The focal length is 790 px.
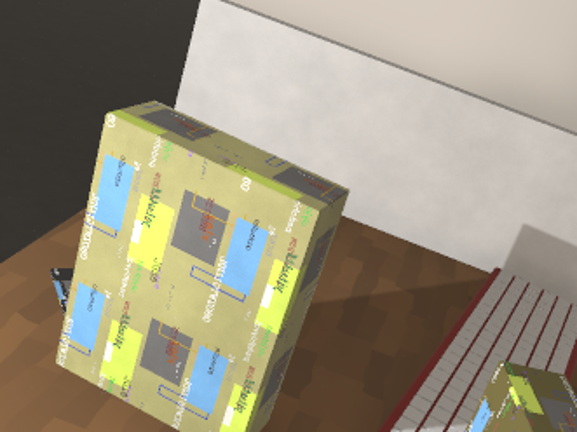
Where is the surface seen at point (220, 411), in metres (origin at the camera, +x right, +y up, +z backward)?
(-0.047, -0.138, -0.557)

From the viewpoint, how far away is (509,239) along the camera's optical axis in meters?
0.963

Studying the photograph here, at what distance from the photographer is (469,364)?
29.06 inches

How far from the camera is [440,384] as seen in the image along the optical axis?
695 millimetres

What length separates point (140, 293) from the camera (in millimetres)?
556

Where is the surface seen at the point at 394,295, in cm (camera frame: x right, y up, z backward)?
(11.7, -8.7, -85.8)

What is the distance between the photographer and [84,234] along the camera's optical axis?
1.841 ft

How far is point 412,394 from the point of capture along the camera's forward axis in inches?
26.54

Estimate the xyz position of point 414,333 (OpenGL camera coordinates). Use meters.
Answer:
(0.128, -0.120, -0.796)

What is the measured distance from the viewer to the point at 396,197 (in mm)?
984

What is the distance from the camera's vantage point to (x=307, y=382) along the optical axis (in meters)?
0.673

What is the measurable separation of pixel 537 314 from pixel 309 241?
1.588 feet

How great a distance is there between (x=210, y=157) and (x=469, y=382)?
0.352 metres

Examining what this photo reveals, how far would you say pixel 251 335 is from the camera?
0.528 m
